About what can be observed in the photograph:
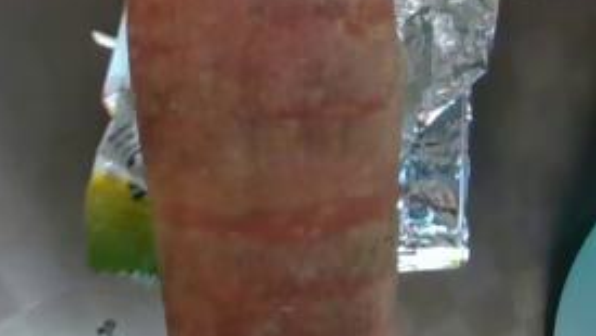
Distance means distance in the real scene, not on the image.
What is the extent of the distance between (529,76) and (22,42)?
4.49 inches

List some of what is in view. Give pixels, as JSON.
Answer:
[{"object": "yellow-green wrapper", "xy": [118, 213]}]

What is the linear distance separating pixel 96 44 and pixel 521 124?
99mm

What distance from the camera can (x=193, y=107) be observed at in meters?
0.064

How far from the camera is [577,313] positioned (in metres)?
0.162

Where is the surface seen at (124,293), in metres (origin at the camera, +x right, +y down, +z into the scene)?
(-0.038, 0.028, 0.151)

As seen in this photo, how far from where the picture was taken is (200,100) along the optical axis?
0.063 m

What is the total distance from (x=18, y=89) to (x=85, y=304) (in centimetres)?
4.7

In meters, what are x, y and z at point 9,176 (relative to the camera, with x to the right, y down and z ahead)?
(-0.061, 0.002, 0.146)

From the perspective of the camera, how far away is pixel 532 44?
0.171 m

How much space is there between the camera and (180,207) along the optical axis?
0.066 m

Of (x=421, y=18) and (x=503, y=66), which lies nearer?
(x=421, y=18)

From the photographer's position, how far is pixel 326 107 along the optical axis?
0.208 ft

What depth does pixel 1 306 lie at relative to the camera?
0.479 ft

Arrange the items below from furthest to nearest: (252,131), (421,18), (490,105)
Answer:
(490,105) > (421,18) > (252,131)

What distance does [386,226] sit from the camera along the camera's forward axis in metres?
0.070

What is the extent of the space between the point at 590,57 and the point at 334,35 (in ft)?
0.428
